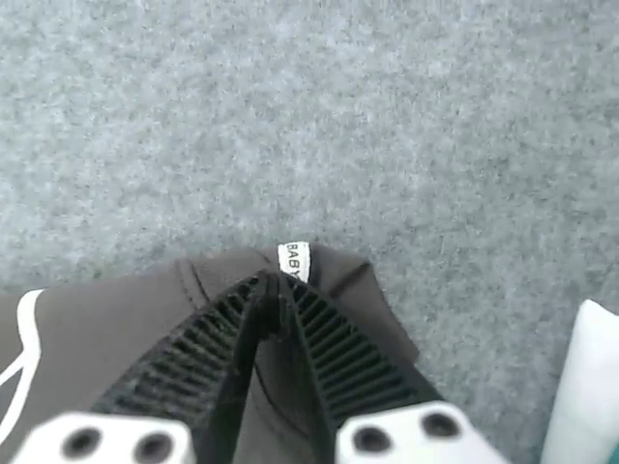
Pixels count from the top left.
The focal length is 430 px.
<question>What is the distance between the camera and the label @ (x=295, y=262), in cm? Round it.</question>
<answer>About 14 centimetres.</answer>
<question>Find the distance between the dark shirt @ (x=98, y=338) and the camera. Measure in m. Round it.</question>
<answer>Depth: 0.14 metres.</answer>
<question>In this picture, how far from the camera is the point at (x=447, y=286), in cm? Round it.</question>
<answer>About 15 centimetres.</answer>
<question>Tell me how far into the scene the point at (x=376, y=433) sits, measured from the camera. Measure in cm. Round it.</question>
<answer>It's roughly 8 centimetres from the lens.</answer>
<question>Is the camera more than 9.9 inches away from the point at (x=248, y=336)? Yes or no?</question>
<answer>No.</answer>
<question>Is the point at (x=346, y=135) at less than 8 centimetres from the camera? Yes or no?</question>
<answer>No.</answer>
